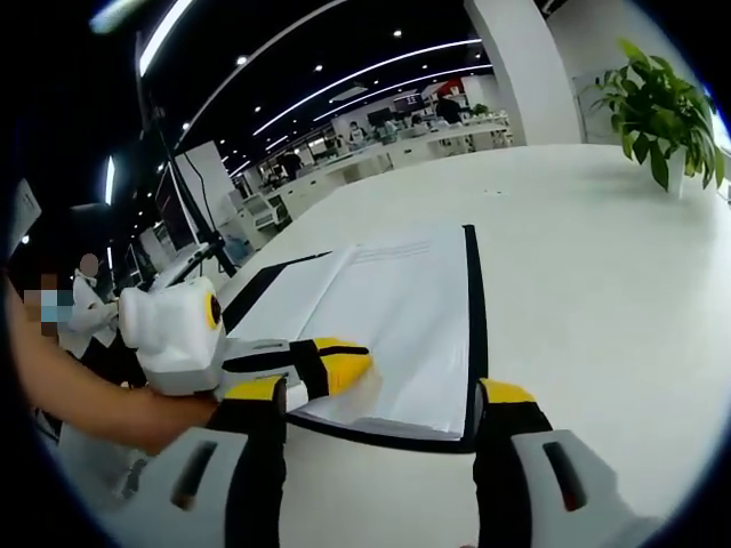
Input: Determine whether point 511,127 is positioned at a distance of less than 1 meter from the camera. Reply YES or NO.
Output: NO
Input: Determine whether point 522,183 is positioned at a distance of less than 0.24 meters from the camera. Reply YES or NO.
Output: NO
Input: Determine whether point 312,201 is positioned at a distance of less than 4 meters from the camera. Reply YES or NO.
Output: YES
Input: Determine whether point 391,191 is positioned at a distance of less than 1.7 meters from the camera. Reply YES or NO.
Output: YES
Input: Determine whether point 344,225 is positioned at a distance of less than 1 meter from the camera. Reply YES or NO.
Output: YES
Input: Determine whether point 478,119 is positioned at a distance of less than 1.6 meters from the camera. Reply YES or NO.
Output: NO
